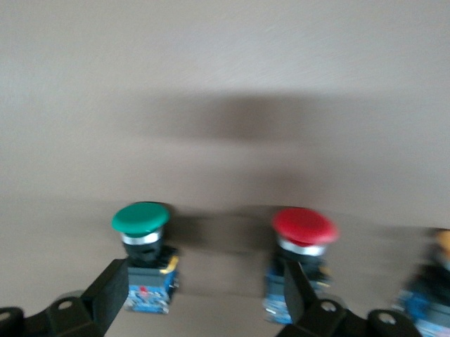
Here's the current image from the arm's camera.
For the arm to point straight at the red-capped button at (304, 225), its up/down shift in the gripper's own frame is 2.4 cm up.
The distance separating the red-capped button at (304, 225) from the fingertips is 6.5 cm.
